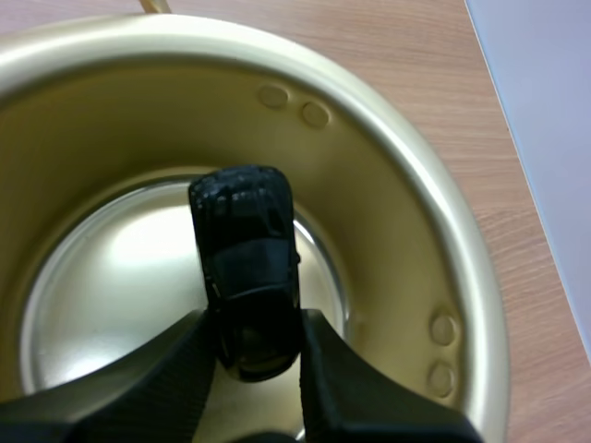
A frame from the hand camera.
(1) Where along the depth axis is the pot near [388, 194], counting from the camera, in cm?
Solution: 12.0 cm
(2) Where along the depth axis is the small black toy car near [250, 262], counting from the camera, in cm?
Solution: 9.6 cm
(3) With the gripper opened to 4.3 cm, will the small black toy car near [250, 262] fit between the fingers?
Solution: Yes
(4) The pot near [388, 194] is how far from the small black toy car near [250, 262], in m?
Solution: 0.053 m
